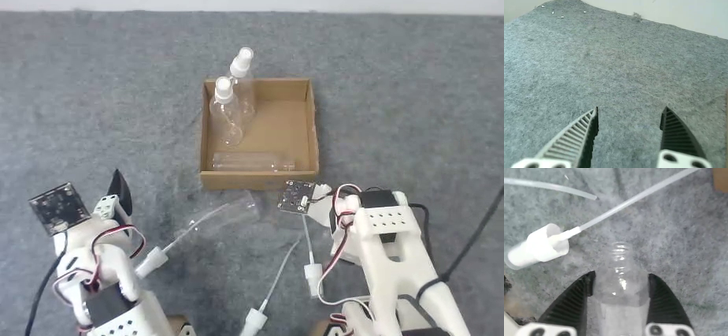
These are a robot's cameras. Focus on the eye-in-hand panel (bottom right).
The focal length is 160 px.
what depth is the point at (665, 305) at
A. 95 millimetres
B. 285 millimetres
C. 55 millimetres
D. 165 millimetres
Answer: A
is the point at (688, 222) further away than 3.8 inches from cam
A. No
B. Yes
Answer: B
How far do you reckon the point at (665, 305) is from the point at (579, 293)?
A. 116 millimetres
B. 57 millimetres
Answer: B
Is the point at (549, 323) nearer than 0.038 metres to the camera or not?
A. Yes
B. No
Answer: B
